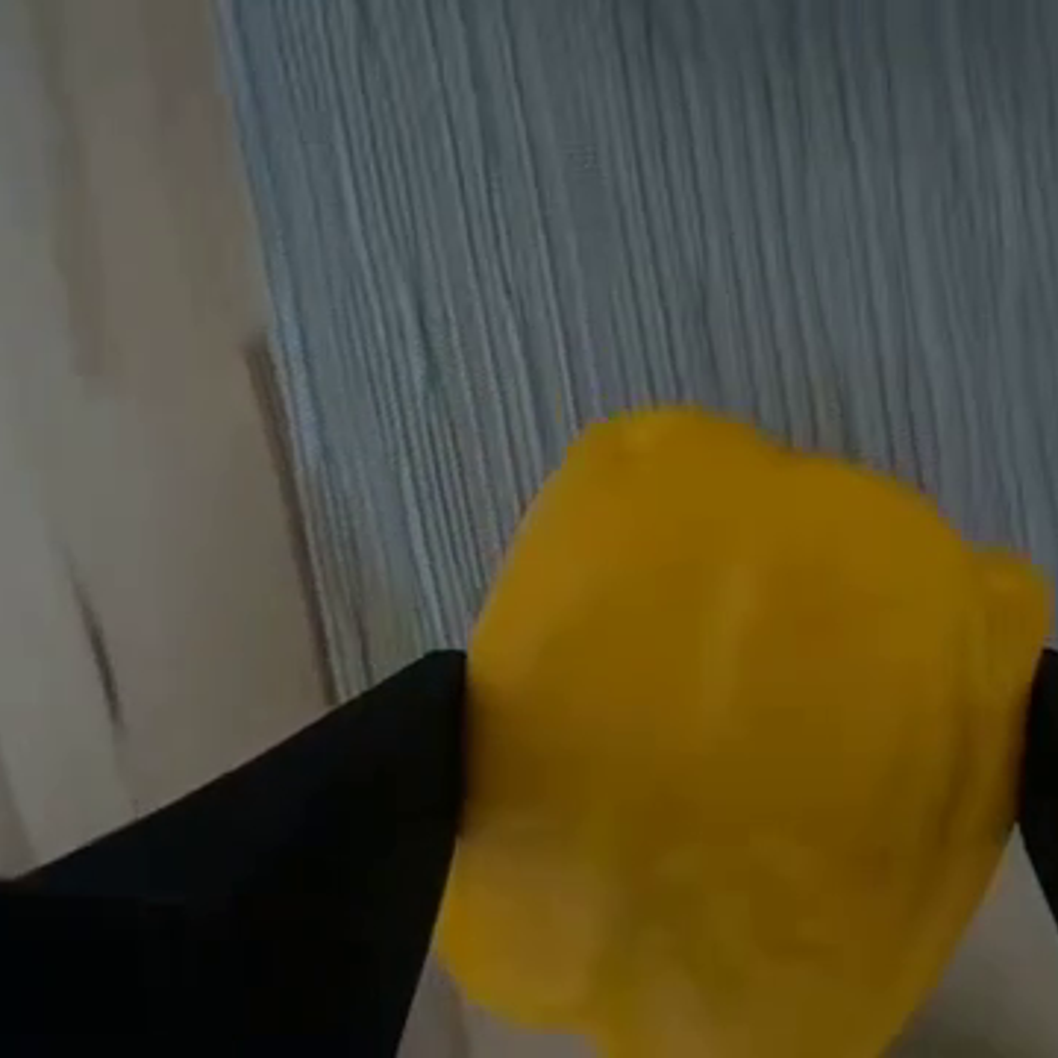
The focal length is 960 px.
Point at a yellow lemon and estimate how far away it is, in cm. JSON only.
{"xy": [756, 650], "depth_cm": 9.6}
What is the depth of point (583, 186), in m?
0.161
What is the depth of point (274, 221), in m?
0.163
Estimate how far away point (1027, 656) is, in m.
0.100
